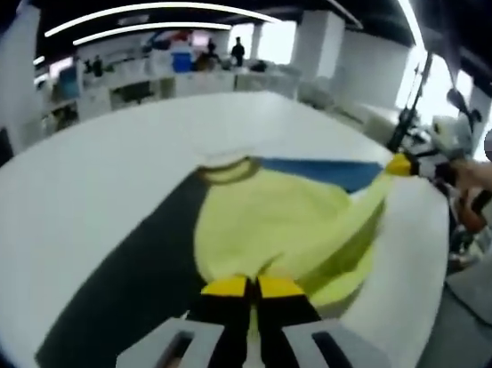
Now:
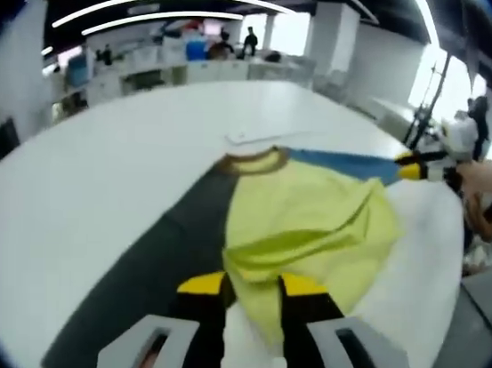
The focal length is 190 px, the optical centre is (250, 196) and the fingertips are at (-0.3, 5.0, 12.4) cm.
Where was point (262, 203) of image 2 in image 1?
[229, 210]
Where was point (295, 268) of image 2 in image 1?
[271, 269]
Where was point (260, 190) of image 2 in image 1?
[231, 198]
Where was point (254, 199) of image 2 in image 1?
[223, 207]
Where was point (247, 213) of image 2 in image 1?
[216, 220]
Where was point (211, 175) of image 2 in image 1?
[186, 185]
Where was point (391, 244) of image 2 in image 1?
[373, 245]
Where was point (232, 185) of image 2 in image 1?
[203, 194]
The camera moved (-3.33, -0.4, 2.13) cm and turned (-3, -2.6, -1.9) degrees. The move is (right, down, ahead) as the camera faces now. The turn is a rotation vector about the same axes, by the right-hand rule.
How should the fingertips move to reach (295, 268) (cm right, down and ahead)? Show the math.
Match in image 1: (271, 269)
Lens distortion: too large to triangulate
Depth by eye ≈ 19.3 cm
Right of the camera ≈ 4.9 cm
Down from the camera ≈ 7.9 cm
From the fingertips = (right, down, depth) - fingertips = (4.9, 7.9, 19.3) - (-0.3, 5.0, 12.4) = (5.2, 2.9, 6.9) cm
Is that point where the fingertips would close? no
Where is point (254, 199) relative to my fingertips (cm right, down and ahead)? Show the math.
Match in image 1: (223, 207)
Lens distortion: small
Corrected for the turn = (223, 207) rotated by (3, 2.6, 1.9) degrees = (232, 196)
Parallax in x = 232 - 254 = -22 px
Pixels from centre = 232 - 250 = -18 px
Depth = (focal length × move right - pixels from centre × move ahead) / parallax = (190 × (-3.33) - (-18) × 2.13) / (-22) = (-632.7 - (-38.34)) / (-22) = -594.36 / (-22) = 27.0 cm
Right of the camera = (x - centre x) × depth / focal length = (254 - 250) × 27.0 / 190 = 0.6 cm
Down from the camera = (y - centre y) × depth / focal length = (199 - 196) × 27.0 / 190 = 0.4 cm
From the fingertips = (right, down, depth) - fingertips = (0.6, 0.4, 27.0) - (-0.3, 5.0, 12.4) = (0.9, -4.6, 14.6) cm
Is that point where the fingertips would close? no
